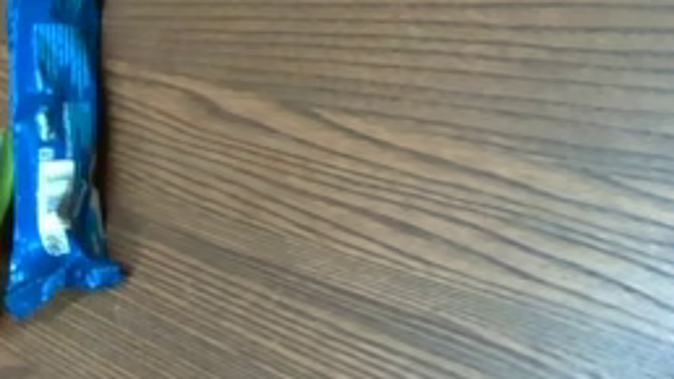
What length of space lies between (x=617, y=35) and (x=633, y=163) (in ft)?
0.171

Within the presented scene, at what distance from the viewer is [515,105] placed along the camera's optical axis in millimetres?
350

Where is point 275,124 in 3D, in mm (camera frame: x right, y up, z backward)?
(-29, 32, -403)

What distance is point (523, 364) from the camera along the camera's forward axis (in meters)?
0.330

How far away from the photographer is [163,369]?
405mm

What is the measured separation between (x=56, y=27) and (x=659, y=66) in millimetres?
301

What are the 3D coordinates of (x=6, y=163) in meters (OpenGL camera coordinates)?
(-0.177, 0.014, -0.449)

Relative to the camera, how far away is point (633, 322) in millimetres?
315

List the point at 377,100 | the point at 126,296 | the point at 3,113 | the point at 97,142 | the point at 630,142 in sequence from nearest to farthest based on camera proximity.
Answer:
1. the point at 630,142
2. the point at 377,100
3. the point at 126,296
4. the point at 97,142
5. the point at 3,113

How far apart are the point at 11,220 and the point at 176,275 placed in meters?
0.101

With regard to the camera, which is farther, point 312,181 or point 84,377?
point 84,377

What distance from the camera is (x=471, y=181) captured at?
1.158 ft

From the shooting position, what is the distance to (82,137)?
0.425m

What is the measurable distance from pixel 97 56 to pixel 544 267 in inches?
10.61

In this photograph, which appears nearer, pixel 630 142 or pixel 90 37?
pixel 630 142

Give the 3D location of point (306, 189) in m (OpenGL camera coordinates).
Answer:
(-0.014, 0.001, -0.388)

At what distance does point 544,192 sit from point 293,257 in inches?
4.51

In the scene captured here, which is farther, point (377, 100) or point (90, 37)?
point (90, 37)

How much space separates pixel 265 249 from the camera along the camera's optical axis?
1.287ft

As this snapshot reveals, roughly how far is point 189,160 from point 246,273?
68 mm

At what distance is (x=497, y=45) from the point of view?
358 mm

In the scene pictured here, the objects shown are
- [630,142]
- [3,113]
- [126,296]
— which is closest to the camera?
[630,142]

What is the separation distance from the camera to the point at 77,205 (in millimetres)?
412
